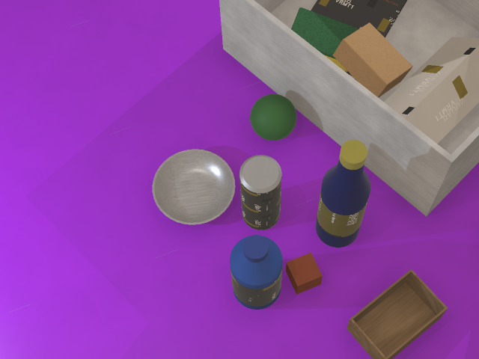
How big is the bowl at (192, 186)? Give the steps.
Actual size ≈ 11.4 cm
Endpoints: (153, 186), (234, 186)
Apparent size = 234 − 153 = 81 px
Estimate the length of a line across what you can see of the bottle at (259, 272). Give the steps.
Actual size ≈ 6.2 cm
Endpoints: (230, 272), (281, 272)
Apparent size = 281 − 230 = 51 px
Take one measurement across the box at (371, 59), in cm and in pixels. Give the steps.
Actual size ≈ 9.6 cm
Endpoints: (348, 36), (396, 84)
Apparent size = √((396 − 348)² + (84 − 36)²) = 68 px
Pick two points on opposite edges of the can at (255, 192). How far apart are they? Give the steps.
Actual size ≈ 5.1 cm
Endpoints: (240, 192), (281, 192)
Apparent size = 281 − 240 = 41 px
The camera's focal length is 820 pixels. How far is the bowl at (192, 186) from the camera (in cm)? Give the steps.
Distance from the camera = focal length × actual size / apparent size = 820 × 11.4 / 81 = 115.4 cm
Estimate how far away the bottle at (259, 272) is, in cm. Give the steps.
Distance from the camera = focal length × actual size / apparent size = 820 × 6.2 / 51 = 99.7 cm
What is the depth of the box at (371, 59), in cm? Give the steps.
Distance from the camera = focal length × actual size / apparent size = 820 × 9.6 / 68 = 115.8 cm
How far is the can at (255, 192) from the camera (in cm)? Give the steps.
Distance from the camera = focal length × actual size / apparent size = 820 × 5.1 / 41 = 102.0 cm
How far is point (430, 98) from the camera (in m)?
1.102
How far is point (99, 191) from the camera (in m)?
1.159
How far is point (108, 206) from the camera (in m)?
1.149
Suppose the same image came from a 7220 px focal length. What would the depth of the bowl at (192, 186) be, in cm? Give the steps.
Distance from the camera = focal length × actual size / apparent size = 7220 × 11.4 / 81 = 1016.1 cm
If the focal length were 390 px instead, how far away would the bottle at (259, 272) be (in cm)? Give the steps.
Distance from the camera = focal length × actual size / apparent size = 390 × 6.2 / 51 = 47.4 cm
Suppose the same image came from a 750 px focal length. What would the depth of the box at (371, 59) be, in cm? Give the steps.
Distance from the camera = focal length × actual size / apparent size = 750 × 9.6 / 68 = 105.9 cm
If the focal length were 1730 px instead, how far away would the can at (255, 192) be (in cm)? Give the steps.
Distance from the camera = focal length × actual size / apparent size = 1730 × 5.1 / 41 = 215.2 cm
